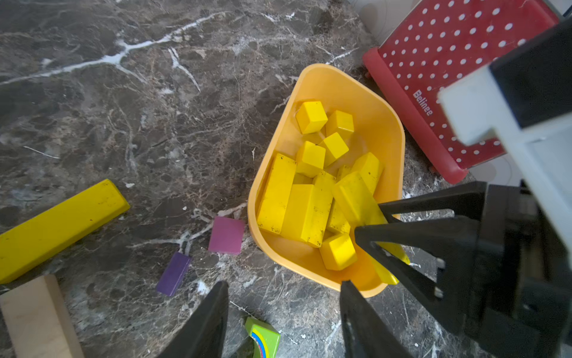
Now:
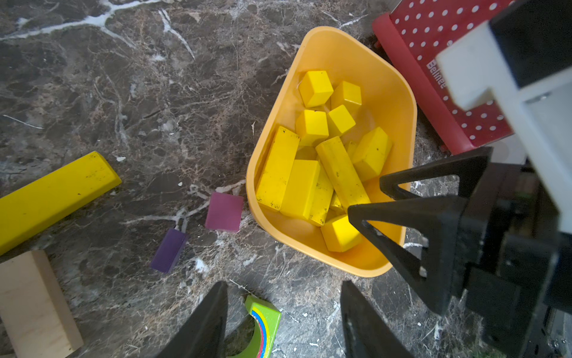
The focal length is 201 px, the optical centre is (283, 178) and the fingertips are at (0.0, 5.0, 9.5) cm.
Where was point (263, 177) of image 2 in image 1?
[263, 202]
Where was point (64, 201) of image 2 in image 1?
[77, 227]
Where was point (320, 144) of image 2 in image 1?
[316, 169]
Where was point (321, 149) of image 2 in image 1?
[317, 173]
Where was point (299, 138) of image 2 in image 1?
[296, 164]
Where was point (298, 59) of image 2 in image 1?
[295, 92]
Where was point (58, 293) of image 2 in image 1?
[66, 316]
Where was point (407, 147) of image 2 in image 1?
[397, 170]
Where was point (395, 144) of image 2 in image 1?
[386, 168]
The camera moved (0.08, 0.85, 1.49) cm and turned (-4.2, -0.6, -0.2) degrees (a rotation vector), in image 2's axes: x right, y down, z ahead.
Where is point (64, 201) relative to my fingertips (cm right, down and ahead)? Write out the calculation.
Match in image 1: (77, 227)
Lens distortion: small
Without the rotation = (77, 227) rotated by (4.2, 0.6, 0.2) degrees = (84, 211)
Parallax in x = 84 - 64 = 20 px
Pixels from centre = 84 - 283 = -199 px
Depth = (focal length * move right - pixels from centre * move ahead) / parallax = (201 * 0.08 - (-199) * 1.49) / 20 = (16.08 - (-296.51)) / 20 = 312.59 / 20 = 15.6 cm
Right of the camera = (x - centre x) * depth / focal length = (64 - 283) * 15.6 / 201 = -17.0 cm
Down from the camera = (y - centre y) * depth / focal length = (201 - 178) * 15.6 / 201 = 1.8 cm
From the fingertips = (right, down, depth) - fingertips = (-17.0, 1.8, 15.6) - (0.0, 5.0, 9.5) = (-17.0, -3.2, 6.1) cm
Between the fingers? no
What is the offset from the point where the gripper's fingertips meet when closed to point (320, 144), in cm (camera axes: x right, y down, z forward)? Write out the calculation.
Match in image 1: (316, 169)
Lens distortion: small, but non-square pixels can throw off triangulation
Depth ≈ 23.3 cm
Right of the camera ≈ 4.3 cm
Down from the camera ≈ -3.7 cm
From the fingertips = (right, down, depth) - fingertips = (4.3, -3.7, 23.3) - (0.0, 5.0, 9.5) = (4.3, -8.7, 13.8) cm
Between the fingers? no
